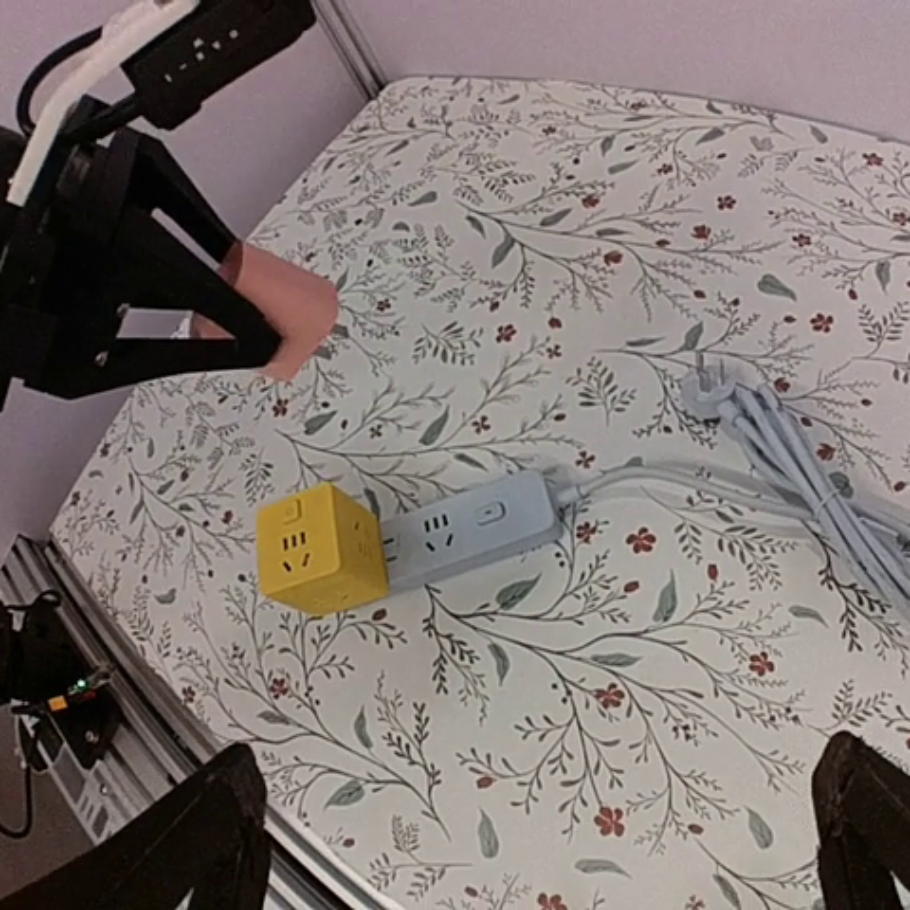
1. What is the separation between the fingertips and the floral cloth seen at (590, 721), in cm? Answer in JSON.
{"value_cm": 27.9}
